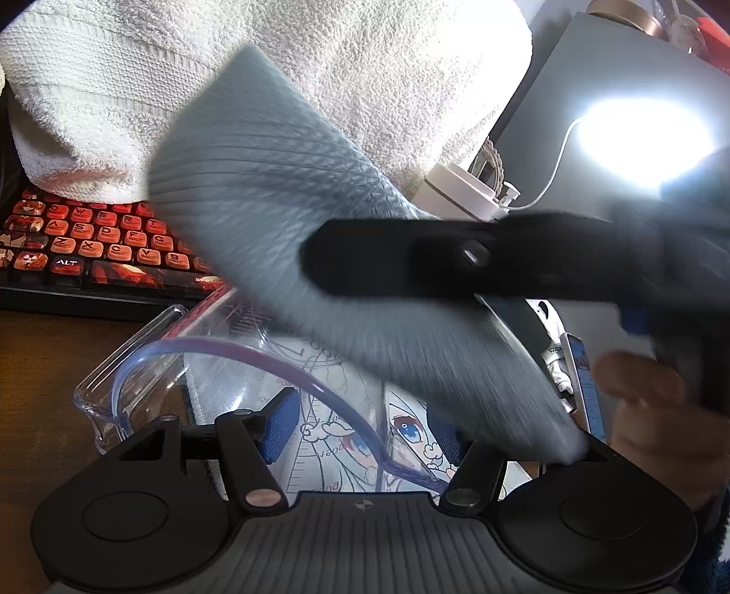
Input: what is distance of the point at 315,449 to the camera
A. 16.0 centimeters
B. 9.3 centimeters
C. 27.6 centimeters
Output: A.
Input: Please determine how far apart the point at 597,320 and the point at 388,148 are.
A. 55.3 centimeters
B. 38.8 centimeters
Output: B.
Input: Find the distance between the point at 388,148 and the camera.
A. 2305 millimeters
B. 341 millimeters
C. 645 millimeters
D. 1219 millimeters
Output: B.
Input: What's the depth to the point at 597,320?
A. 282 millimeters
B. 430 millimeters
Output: B.
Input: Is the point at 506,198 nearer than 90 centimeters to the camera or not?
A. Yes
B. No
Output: A.
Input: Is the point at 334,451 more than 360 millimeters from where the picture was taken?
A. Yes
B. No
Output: B.
